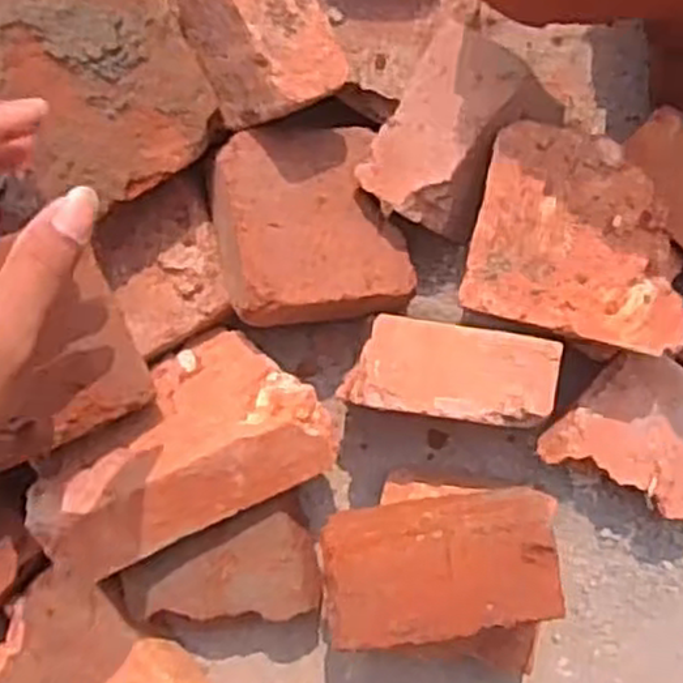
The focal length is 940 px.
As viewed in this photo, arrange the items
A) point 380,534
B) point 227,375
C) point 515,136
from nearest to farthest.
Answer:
1. point 380,534
2. point 515,136
3. point 227,375

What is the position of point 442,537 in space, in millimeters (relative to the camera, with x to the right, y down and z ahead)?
(47, 89, 423)

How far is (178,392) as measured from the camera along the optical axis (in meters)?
0.544

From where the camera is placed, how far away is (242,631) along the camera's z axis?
1.992ft

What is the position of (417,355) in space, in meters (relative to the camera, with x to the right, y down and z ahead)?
(0.040, 0.007, 0.475)

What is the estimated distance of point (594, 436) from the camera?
51.6cm

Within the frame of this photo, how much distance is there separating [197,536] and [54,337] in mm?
136

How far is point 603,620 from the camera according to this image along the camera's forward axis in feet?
1.834

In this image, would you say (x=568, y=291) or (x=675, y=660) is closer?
(x=568, y=291)

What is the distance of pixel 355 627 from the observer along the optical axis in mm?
429

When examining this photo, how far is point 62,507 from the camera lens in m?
0.509

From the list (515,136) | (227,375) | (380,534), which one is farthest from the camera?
(227,375)

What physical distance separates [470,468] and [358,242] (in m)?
0.156

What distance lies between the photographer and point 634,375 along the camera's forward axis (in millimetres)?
516

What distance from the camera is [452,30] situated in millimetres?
499

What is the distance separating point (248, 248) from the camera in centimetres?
50.8

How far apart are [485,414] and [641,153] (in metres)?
0.171

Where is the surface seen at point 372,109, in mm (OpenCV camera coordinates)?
(20, -139, 562)

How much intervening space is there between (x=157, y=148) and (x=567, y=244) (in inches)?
8.59

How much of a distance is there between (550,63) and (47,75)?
0.954 ft

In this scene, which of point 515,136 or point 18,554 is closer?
point 515,136

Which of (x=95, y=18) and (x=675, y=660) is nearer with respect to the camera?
(x=95, y=18)

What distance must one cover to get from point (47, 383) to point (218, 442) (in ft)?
0.290
